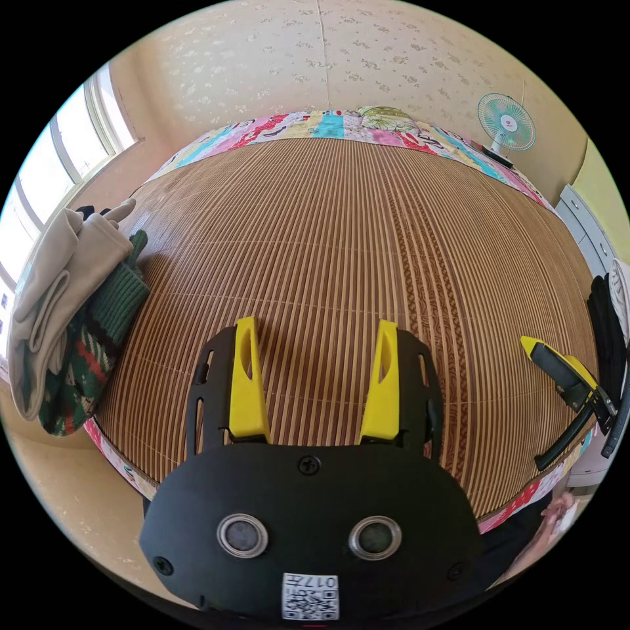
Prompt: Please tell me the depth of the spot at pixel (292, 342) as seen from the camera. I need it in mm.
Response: 189 mm

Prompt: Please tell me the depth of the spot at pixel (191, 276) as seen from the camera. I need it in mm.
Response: 233 mm

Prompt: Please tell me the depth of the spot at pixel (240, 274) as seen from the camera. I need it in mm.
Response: 229 mm

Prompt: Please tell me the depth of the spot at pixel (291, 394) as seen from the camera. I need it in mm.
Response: 169 mm

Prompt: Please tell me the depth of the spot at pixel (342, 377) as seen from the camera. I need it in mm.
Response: 173 mm

